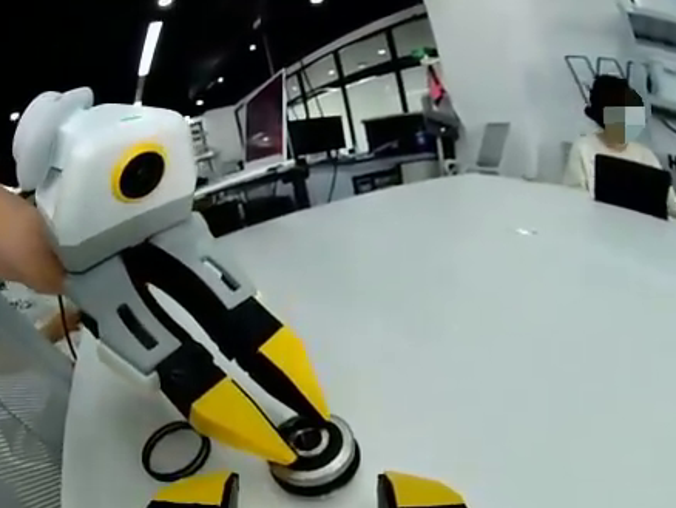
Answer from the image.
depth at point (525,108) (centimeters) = 185
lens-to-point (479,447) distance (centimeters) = 13
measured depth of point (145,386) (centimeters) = 11
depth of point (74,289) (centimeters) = 11
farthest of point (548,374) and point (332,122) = point (332,122)
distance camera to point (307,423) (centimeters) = 14
